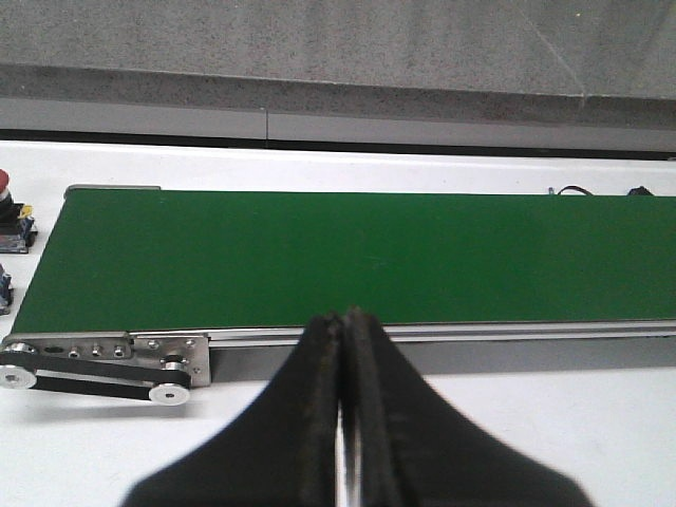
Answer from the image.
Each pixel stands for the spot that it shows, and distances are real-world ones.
1. What's the as-the-crow-flies distance from the spot at column 171, row 392 to the spot at column 204, row 346?
approx. 3.6 centimetres
2. What's the distance from my viewpoint to the spot at column 415, row 51?
approx. 65.5 centimetres
3. So how far is the spot at column 421, row 121 from the spot at column 435, row 286?
approx. 27.9 centimetres
4. Distance of the spot at column 435, row 286 from the lens?
approx. 40.9 centimetres
5. How far is the spot at column 171, row 392 from me, looking through this camera?
approx. 35.9 centimetres
6. Estimate the distance from the camera to the spot at column 592, row 114.
approx. 62.9 centimetres
